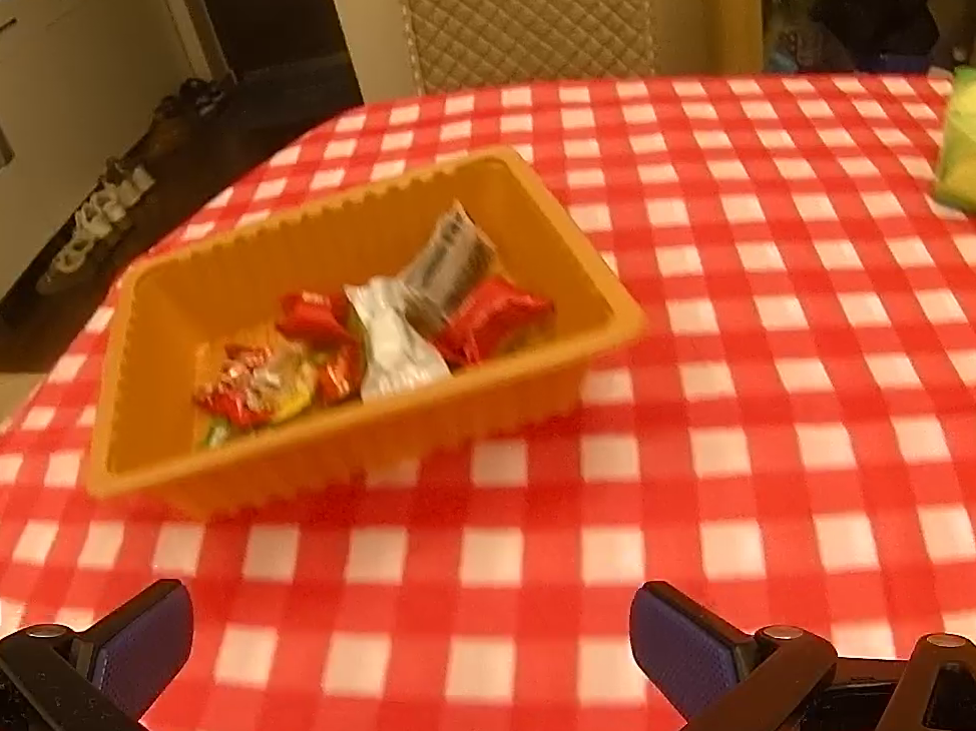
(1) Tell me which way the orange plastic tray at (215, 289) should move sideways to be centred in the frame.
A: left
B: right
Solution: B
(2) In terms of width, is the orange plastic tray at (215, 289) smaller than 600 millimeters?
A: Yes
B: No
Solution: A
